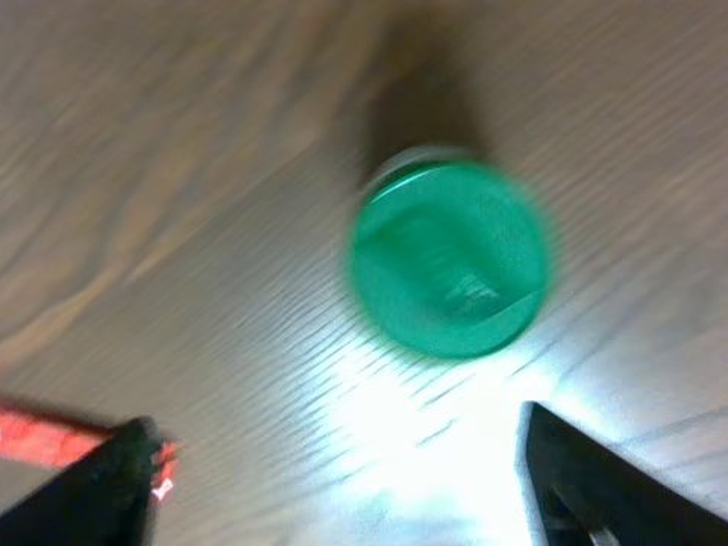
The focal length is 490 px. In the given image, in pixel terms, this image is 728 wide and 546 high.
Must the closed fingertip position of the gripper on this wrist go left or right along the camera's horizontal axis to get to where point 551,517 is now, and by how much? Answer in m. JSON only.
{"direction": "right", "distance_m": 0.039}

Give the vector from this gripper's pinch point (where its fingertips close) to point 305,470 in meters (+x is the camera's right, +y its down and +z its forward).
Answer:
(-0.027, 0.082, 0.193)

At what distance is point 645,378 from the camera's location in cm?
25.4

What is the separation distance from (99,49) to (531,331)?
248mm

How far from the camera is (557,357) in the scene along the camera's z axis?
0.253 meters

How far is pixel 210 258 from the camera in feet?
0.818

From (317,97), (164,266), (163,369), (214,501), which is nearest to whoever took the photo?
(317,97)

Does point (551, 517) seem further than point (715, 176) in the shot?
No

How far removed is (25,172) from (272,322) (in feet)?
0.494

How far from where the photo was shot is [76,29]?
0.217 metres

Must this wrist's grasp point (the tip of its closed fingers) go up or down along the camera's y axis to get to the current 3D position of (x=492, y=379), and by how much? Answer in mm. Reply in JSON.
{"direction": "down", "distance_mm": 21}

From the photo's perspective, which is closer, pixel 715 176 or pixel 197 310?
pixel 715 176

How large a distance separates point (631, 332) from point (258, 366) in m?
0.189

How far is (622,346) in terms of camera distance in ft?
0.818

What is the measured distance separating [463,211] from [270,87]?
120 millimetres

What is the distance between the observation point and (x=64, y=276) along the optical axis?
25.9 cm

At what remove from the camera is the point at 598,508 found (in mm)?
67

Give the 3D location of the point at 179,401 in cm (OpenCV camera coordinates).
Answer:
(-10.8, 7.5, 27.9)

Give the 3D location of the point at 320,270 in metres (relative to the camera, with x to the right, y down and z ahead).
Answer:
(-0.022, -0.001, 0.247)

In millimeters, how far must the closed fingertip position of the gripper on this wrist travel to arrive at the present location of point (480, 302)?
82

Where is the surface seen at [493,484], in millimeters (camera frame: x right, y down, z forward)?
(72, 118, 281)

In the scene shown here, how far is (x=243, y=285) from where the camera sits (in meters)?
0.253

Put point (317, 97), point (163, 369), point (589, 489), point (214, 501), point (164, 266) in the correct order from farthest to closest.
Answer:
1. point (214, 501)
2. point (163, 369)
3. point (164, 266)
4. point (317, 97)
5. point (589, 489)

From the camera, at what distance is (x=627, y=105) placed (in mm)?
214

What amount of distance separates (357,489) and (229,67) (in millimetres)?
238

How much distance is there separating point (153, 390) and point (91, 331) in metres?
0.049
